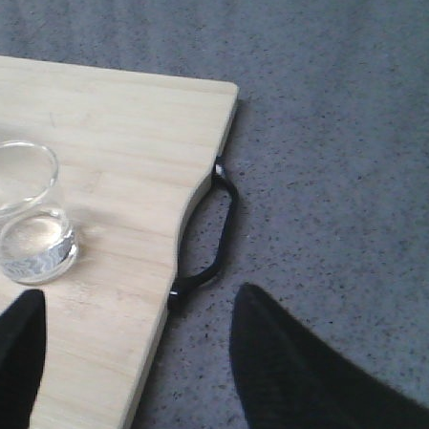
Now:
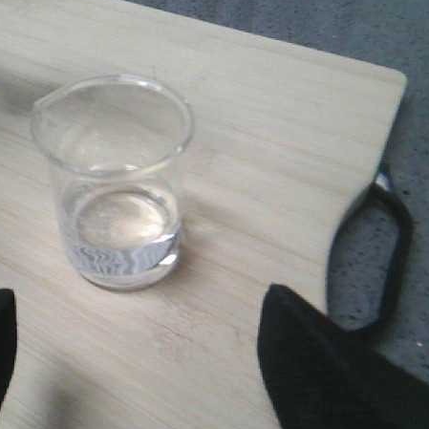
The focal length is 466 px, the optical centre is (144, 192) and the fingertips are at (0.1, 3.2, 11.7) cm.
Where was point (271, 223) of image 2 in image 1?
[141, 216]
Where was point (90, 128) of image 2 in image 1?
out of view
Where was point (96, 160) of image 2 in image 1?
[2, 201]
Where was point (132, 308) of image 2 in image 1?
[49, 293]
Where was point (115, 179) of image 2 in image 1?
[19, 210]
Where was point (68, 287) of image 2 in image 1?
[4, 289]
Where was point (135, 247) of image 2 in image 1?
[44, 252]
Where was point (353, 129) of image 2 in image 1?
[198, 135]
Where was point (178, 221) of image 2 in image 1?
[69, 227]
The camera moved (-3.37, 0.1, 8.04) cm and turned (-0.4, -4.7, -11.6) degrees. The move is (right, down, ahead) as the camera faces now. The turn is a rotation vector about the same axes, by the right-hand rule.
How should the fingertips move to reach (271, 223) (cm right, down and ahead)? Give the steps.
Match in image 1: (141, 216)
Lens distortion: small
With the camera's turn undone = (141, 216) rotated by (0.4, 4.7, 11.6) degrees = (175, 216)
Parallax in x = 175 - 271 = -96 px
Pixels from centre = 175 - 144 = 31 px
Depth = (focal length * move right - pixels from centre * move ahead) / parallax = (466 * (-3.37) - 31 * 8.04) / (-96) = (-1570.42 - 249.24) / (-96) = -1819.66 / (-96) = 19.0 cm
Right of the camera = (x - centre x) * depth / focal length = (271 - 144) * 19.0 / 466 = 5.2 cm
Down from the camera = (y - centre y) * depth / focal length = (223 - 192) * 19.0 / 466 = 1.3 cm
Offset = (right, down, depth) - fingertips = (5.2, 1.3, 19.0) - (0.1, 3.2, 11.7) = (5.1, -1.9, 7.3) cm
Would closing now pinch that exact spot? no
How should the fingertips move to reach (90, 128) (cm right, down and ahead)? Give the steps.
Match in image 1: out of view, so can't triangulate
Estimated depth ~ 15.3 cm
Right of the camera = (x - centre x) * depth / focal length = (90 - 144) * 15.3 / 466 = -1.8 cm
Down from the camera = (y - centre y) * depth / focal length = (128 - 192) * 15.3 / 466 = -2.1 cm
Offset = (right, down, depth) - fingertips = (-1.8, -2.1, 15.3) - (0.1, 3.2, 11.7) = (-1.9, -5.3, 3.6) cm
Would closing now pinch that exact spot? no
